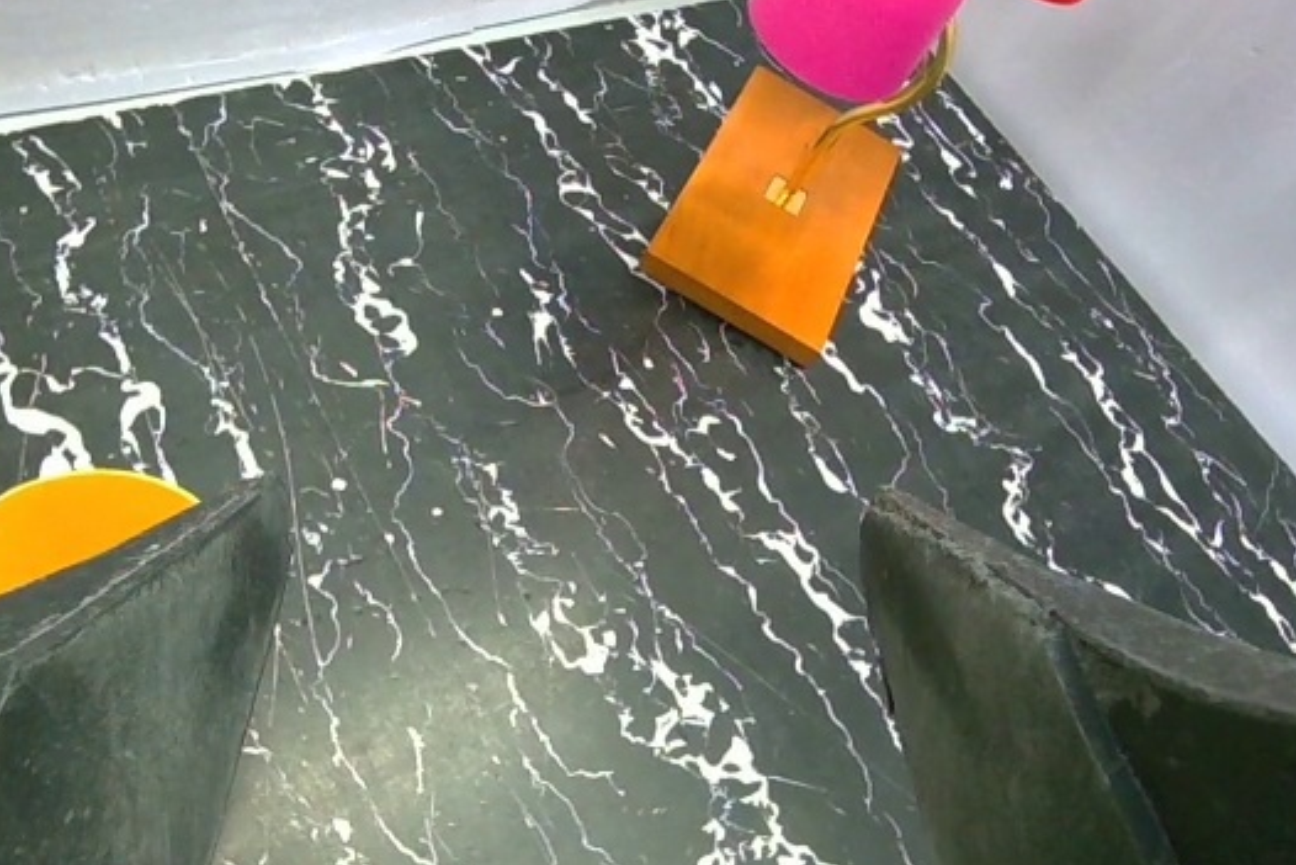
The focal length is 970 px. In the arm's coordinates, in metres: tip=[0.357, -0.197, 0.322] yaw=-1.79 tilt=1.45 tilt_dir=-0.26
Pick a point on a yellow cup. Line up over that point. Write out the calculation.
Yellow cup: pixel (65, 518)
Where the gripper would land: (351, 816)
Offset right in the image ≈ -0.106 m
Offset up in the image ≈ 0.052 m
Image right, in the arm's axes = (cos(yaw), sin(yaw)) = (cos(-1.79), sin(-1.79)) = (-0.217, -0.976)
Image up, in the arm's axes = (-sin(yaw), cos(yaw)) = (0.976, -0.217)
Move = offset right · image right + offset up · image up = -0.106 · (-0.217, -0.976) + 0.052 · (0.976, -0.217) = (0.074, 0.092) m
Target = tip + move = (0.357, -0.197) + (0.074, 0.092) = (0.431, -0.105) m
Distance to move = √(0.074² + 0.092²) = 0.118 m
Lined up to begin with (within 0.02 m)? 0.118 ≥ 0.02, so no
